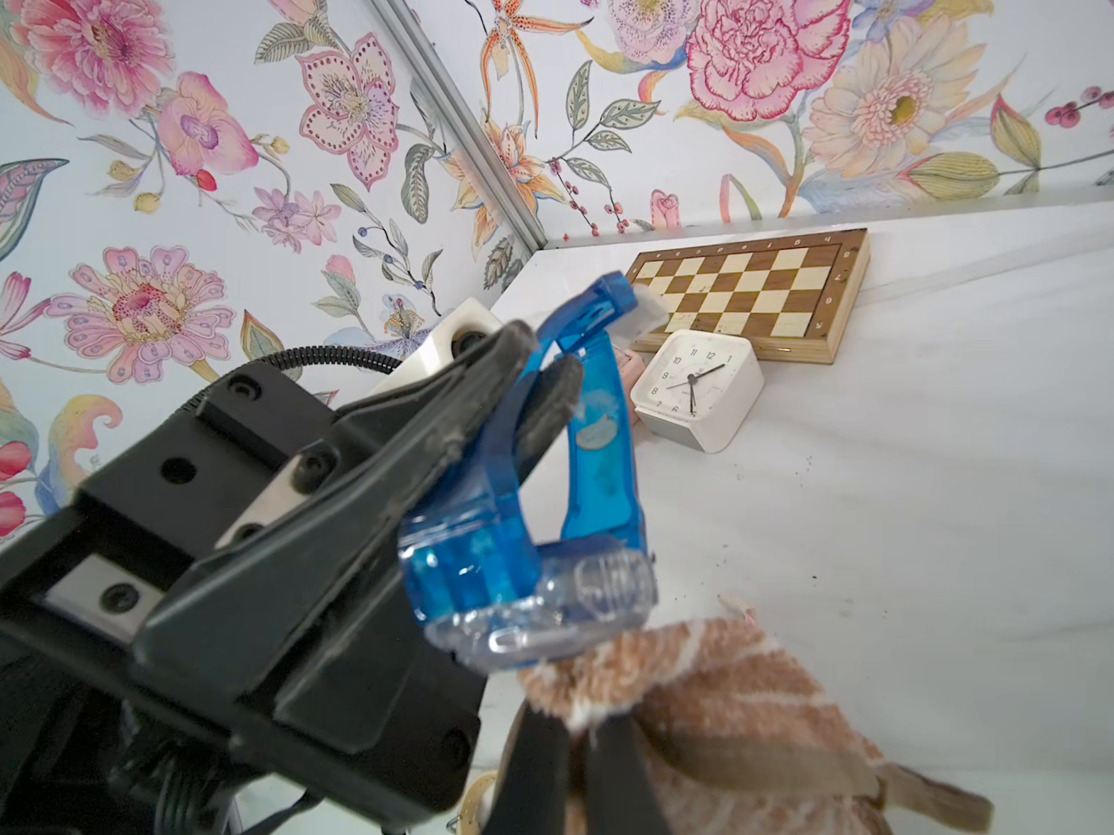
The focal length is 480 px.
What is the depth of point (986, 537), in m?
0.262
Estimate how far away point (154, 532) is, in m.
0.098
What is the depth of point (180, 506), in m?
0.103
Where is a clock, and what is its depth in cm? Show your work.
Pixel: (698, 387)
Edges: (666, 437), (734, 336)
Apparent size = sqrt((734 - 666)**2 + (437 - 336)**2) = 122 px
Real size ~ 9.6 cm
Depth = focal length * real size / apparent size = 480 * 9.6 / 122 = 37.8 cm
